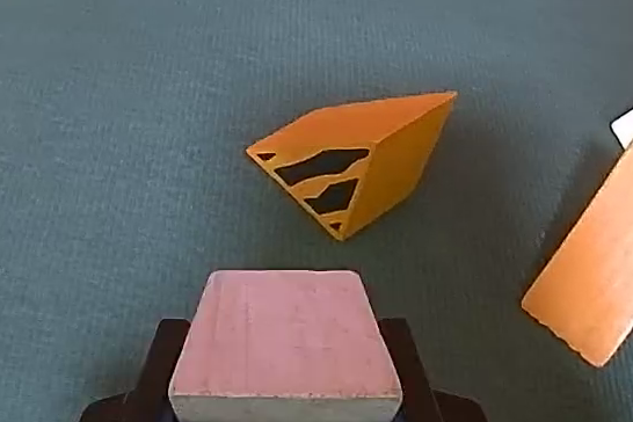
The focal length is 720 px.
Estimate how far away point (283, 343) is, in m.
0.108
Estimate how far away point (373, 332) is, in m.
0.113
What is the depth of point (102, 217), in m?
0.185
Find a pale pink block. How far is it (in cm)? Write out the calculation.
Position in the image: (282, 382)
Opposite edges: (175, 370), (394, 370)
Span in the image = 394 − 175 = 219 px
Actual span ≈ 3.2 cm
Depth = focal length × actual span ÷ span in the image = 720 × 3.2 ÷ 219 = 10.5 cm
